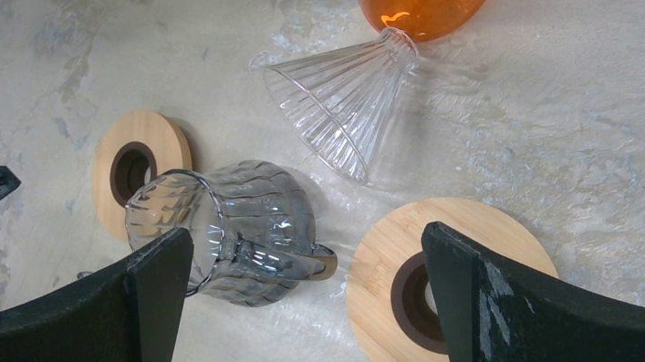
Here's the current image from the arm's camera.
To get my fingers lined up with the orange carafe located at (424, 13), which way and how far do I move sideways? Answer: 7.5 centimeters right
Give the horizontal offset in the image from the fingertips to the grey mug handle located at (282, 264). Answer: 1.0 centimeters left
